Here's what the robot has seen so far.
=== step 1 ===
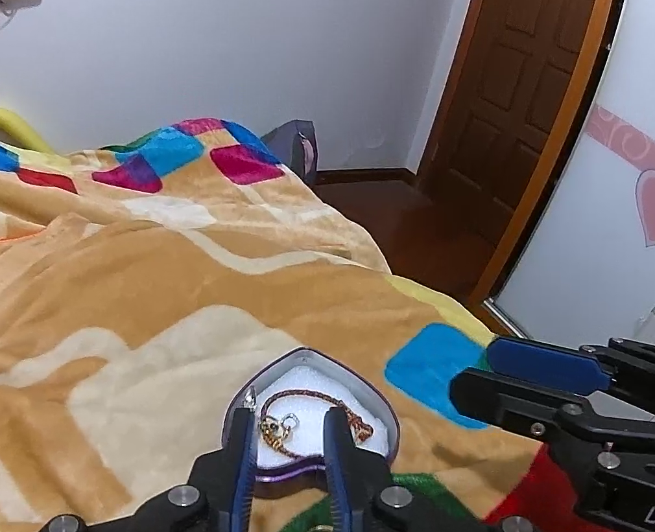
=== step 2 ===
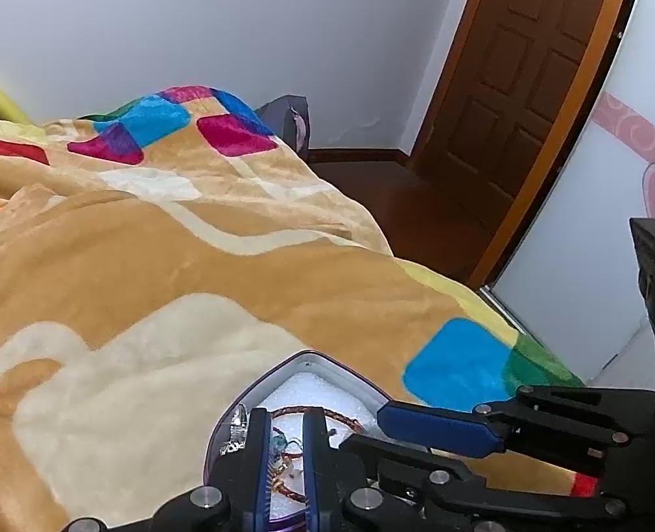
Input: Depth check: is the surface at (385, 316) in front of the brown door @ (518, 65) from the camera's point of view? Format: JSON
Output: {"value": true}
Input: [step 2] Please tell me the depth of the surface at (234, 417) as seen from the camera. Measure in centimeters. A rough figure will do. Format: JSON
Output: {"value_cm": 16}
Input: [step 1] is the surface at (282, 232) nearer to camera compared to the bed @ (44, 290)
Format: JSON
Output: {"value": false}
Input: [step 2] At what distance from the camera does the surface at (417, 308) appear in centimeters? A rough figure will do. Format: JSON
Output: {"value_cm": 29}
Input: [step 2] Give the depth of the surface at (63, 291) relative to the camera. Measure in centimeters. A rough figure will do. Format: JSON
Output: {"value_cm": 20}
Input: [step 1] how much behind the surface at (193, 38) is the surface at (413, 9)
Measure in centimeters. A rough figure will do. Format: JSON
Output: {"value_cm": 43}
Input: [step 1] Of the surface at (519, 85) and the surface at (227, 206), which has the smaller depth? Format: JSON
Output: {"value": "surface at (227, 206)"}
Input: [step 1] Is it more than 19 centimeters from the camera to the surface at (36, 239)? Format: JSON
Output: {"value": true}
